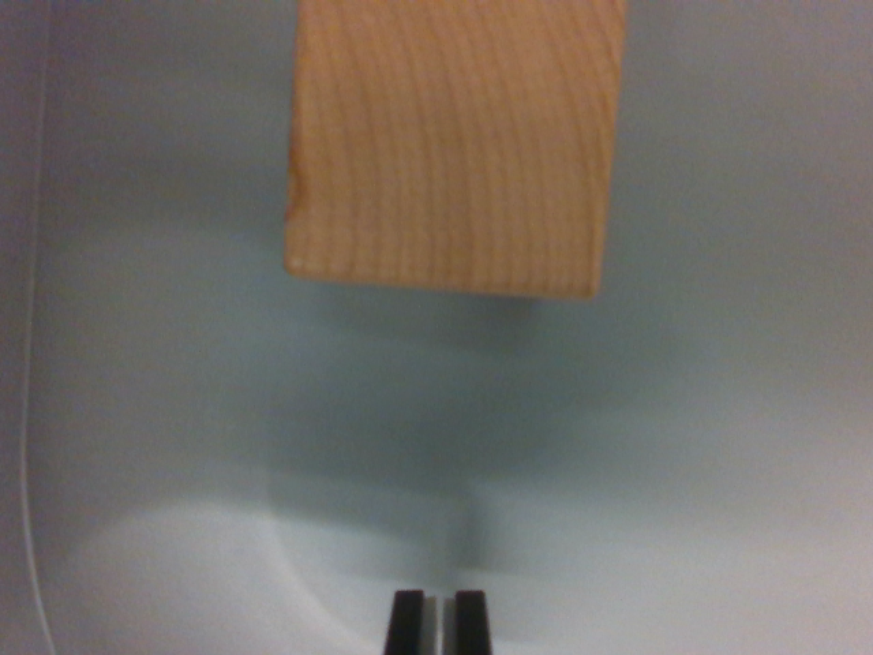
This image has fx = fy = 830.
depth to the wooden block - 11.3 cm
